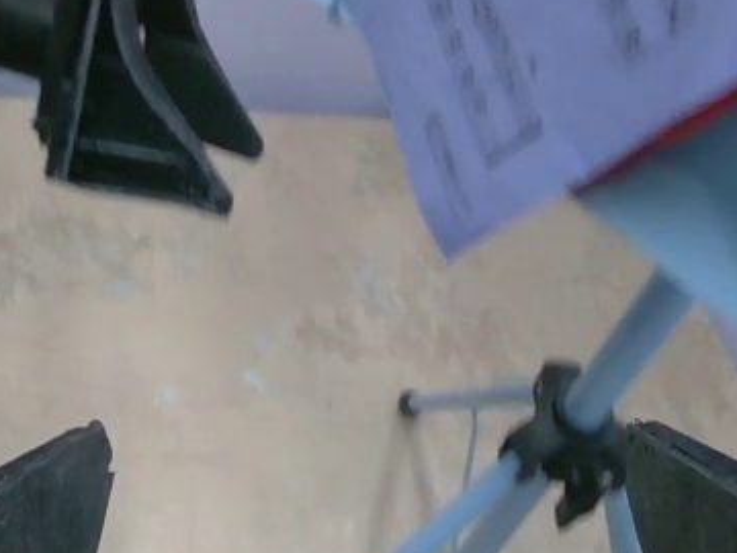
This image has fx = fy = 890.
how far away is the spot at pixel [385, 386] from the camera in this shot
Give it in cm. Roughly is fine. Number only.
73
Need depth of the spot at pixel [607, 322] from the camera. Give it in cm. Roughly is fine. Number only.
84
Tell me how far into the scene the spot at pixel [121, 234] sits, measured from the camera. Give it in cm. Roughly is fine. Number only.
77
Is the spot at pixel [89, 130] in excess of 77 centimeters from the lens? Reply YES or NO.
NO
